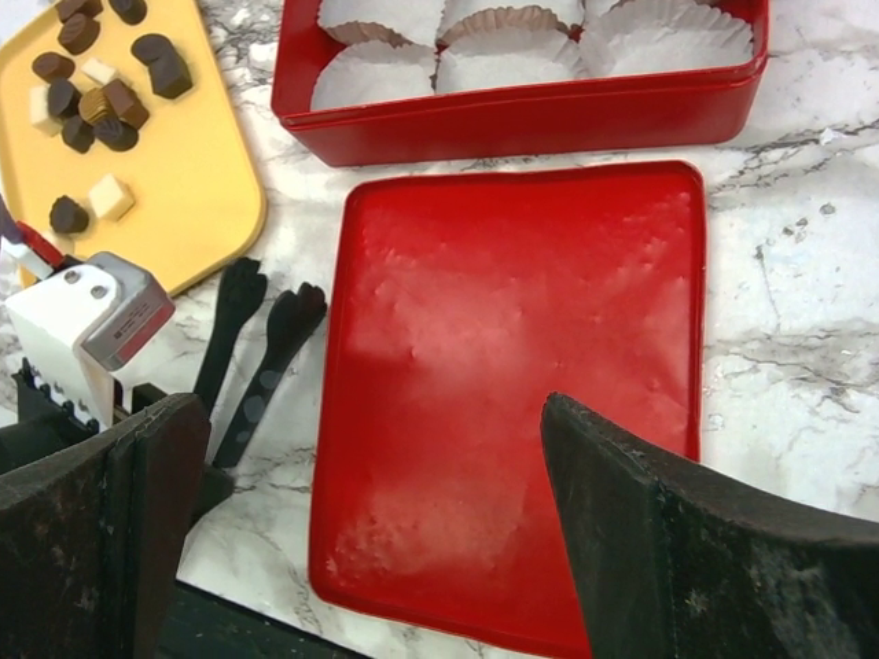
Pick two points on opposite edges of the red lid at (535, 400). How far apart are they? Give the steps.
True span ≈ 20.3 cm
Edge pixels: (325, 379), (698, 417)
Apparent span = √((698 − 325)² + (417 − 379)²) = 375 px
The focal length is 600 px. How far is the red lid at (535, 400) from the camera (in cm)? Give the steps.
Depth = focal length × true span ÷ apparent span = 600 × 20.3 ÷ 375 = 32.5 cm
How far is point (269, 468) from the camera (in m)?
0.373
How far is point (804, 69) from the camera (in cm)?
29.6
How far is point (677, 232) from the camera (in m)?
0.304
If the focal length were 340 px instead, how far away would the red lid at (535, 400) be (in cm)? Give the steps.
Depth = focal length × true span ÷ apparent span = 340 × 20.3 ÷ 375 = 18.4 cm
